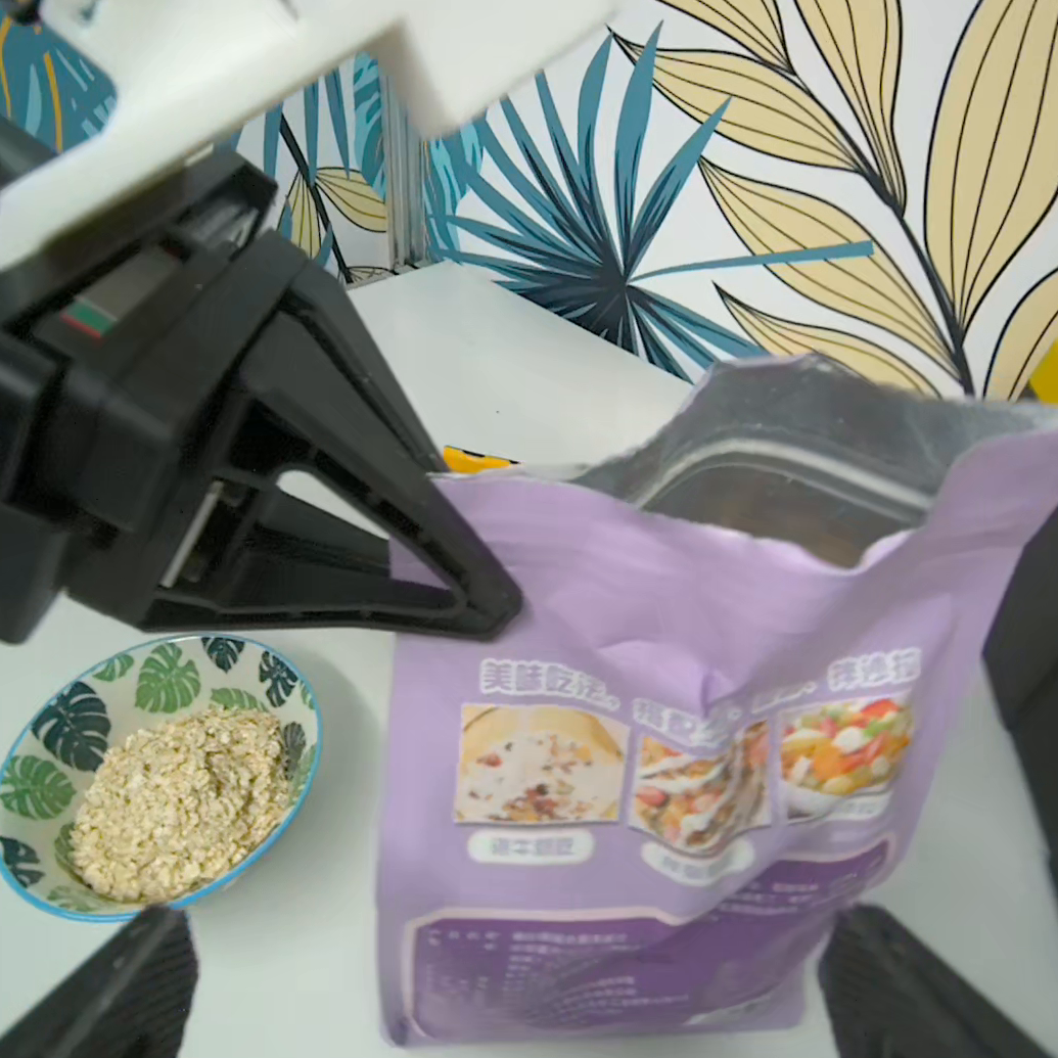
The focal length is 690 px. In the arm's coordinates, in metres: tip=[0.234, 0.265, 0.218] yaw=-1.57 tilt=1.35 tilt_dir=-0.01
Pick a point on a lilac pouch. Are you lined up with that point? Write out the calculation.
Lilac pouch: at (658, 686)
Spot straight below the gripper: below the image
Offset right in the image ≈ 0.034 m
Offset up in the image ≈ 0.062 m
Image right, in the arm's axes = (cos(yaw), sin(yaw)) = (cos(-1.57), sin(-1.57)) = (0.001, -1.000)
Image up, in the arm's axes = (-sin(yaw), cos(yaw)) = (1.000, 0.001)
Move = offset right * image right + offset up * image up = 0.034 * (0.001, -1.000) + 0.062 * (1.000, 0.001) = (0.062, -0.034) m
Goal = tip + move = (0.234, 0.265) + (0.062, -0.034) = (0.296, 0.231) m
Distance to move = sqrt(0.062^2 + (-0.034)^2) = 0.071 m
Lined up (within 0.02 m)? 0.071 >= 0.02, so no
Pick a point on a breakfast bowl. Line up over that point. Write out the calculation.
Breakfast bowl: at (10, 783)
Spot straight below the gripper: below the image
Offset right in the image ≈ -0.186 m
Offset up in the image ≈ 0.111 m
Image right, in the arm's axes = (cos(yaw), sin(yaw)) = (cos(-1.57), sin(-1.57)) = (0.001, -1.000)
Image up, in the arm's axes = (-sin(yaw), cos(yaw)) = (1.000, 0.001)
Move = offset right * image right + offset up * image up = -0.186 * (0.001, -1.000) + 0.111 * (1.000, 0.001) = (0.111, 0.186) m
Goal = tip + move = (0.234, 0.265) + (0.111, 0.186) = (0.345, 0.451) m
Distance to move = sqrt(0.111^2 + 0.186^2) = 0.217 m
Already lined up (within 0.02 m)? 0.217 >= 0.02, so no
